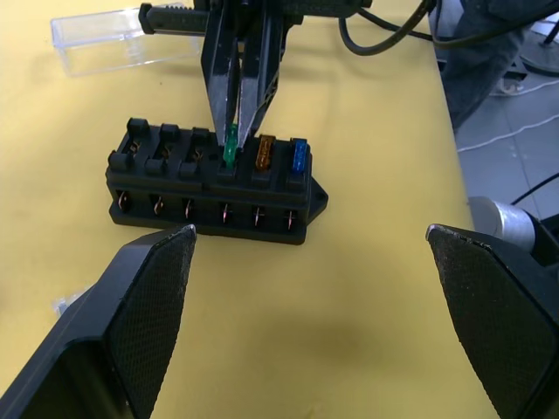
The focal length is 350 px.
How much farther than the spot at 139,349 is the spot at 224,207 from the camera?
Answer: 9.2 centimeters
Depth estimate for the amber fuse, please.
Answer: 15.1 centimeters
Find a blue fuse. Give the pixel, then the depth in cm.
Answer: 299,155, 15.1 centimeters
